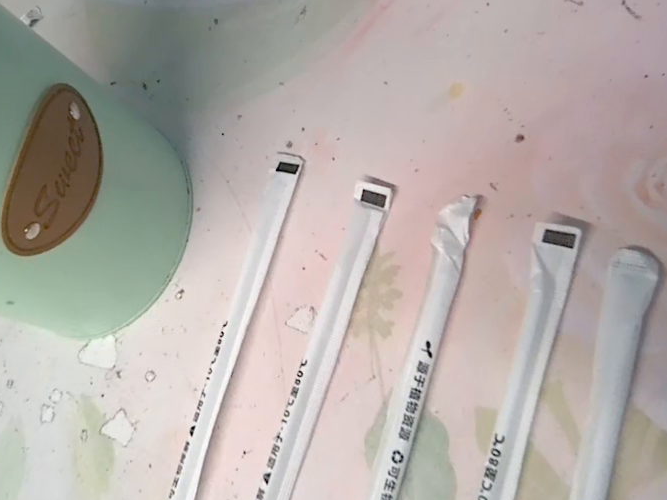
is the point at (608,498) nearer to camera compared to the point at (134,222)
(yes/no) yes
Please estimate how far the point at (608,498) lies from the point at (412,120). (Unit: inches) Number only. 5.6
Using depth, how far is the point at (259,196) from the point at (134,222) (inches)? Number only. 2.3
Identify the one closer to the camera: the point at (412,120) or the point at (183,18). point at (412,120)
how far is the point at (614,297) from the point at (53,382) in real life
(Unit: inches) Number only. 9.3
